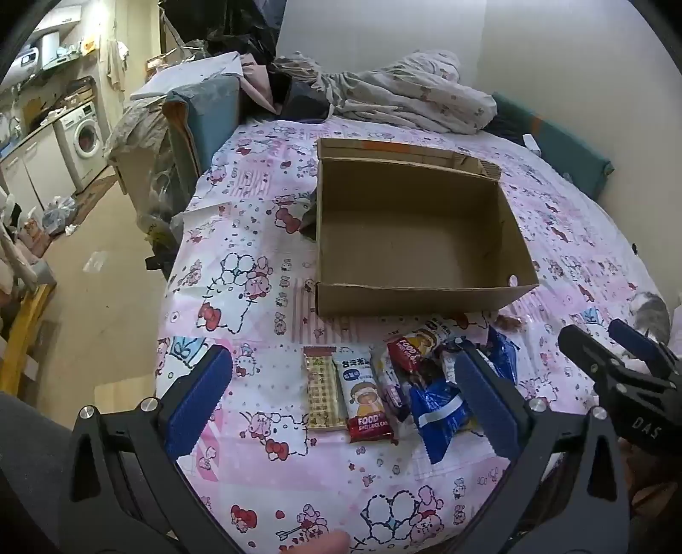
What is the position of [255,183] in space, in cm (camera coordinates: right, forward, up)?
(-19.0, 52.8, 19.7)

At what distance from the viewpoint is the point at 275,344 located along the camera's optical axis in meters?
0.292

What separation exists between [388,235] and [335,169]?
133 millimetres

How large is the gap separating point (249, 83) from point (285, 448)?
108.3 cm

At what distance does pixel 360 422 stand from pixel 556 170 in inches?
53.50

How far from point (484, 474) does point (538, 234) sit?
0.517 m

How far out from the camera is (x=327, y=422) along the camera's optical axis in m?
0.230

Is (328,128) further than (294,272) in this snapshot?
Yes

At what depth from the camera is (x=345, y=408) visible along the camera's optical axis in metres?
0.242

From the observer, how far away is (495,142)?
979 mm

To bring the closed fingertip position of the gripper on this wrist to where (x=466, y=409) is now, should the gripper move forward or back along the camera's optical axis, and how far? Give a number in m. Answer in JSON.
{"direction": "forward", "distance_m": 0.065}

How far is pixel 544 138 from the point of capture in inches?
35.15

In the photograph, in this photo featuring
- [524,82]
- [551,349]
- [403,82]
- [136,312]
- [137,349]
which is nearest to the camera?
[551,349]

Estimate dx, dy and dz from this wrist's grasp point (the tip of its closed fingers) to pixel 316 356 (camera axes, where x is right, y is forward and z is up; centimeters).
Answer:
(-2.8, 15.0, -5.7)

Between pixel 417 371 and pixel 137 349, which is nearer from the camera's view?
pixel 417 371

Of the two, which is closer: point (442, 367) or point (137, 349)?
point (442, 367)

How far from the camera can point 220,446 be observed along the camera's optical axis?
0.200 meters

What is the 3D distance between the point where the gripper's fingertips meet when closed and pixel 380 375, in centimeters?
16.0

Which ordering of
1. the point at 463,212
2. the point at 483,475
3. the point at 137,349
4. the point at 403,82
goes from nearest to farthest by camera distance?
the point at 483,475 < the point at 463,212 < the point at 137,349 < the point at 403,82

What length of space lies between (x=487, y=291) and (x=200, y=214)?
1.633 ft

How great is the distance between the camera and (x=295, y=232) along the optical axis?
425 millimetres

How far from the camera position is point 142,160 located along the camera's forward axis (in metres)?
0.585

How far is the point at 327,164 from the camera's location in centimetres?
33.2

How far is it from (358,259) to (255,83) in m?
0.885

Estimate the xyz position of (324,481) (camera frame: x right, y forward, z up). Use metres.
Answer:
(-0.018, 0.190, -0.195)

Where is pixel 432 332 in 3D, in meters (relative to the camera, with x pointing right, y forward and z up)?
(0.110, 0.306, -0.072)

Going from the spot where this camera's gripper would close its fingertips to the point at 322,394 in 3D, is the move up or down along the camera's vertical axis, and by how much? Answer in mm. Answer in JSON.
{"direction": "down", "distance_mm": 89}
